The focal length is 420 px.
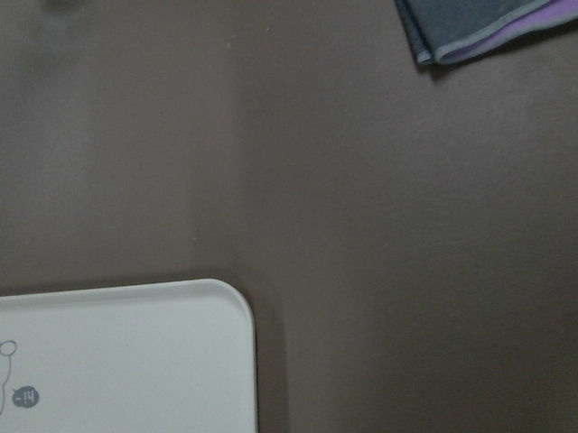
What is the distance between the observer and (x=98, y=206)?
14.00 inches

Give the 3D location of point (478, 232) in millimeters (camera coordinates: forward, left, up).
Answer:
(255, -115, -10)

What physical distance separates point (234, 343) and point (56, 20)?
14.61 inches

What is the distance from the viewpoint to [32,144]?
39.8cm

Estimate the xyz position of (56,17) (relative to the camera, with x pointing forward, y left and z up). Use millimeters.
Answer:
(421, 236, 200)

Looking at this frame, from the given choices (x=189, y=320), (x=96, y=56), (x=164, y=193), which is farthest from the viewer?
(x=96, y=56)

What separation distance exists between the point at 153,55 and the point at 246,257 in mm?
205

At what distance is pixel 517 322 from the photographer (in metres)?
0.240

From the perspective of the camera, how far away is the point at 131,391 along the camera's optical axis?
309mm

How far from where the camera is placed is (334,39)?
31.3 centimetres

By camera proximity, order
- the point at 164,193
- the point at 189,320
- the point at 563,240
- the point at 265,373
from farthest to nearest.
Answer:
1. the point at 164,193
2. the point at 189,320
3. the point at 265,373
4. the point at 563,240

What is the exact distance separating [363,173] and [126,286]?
0.203m

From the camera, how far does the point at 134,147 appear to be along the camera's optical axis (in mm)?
356

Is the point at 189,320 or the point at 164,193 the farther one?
the point at 164,193

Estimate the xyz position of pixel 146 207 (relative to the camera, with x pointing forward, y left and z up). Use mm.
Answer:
(339, 116, 7)

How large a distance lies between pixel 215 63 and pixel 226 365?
23.7cm

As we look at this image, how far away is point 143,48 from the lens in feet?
1.227

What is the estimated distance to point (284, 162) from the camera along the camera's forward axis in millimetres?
307

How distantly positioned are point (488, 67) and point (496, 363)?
0.185 m

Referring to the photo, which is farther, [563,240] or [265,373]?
[265,373]

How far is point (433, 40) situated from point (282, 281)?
0.190m

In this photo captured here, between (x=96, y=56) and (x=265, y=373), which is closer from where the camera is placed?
(x=265, y=373)

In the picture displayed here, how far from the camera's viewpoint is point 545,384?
229 mm
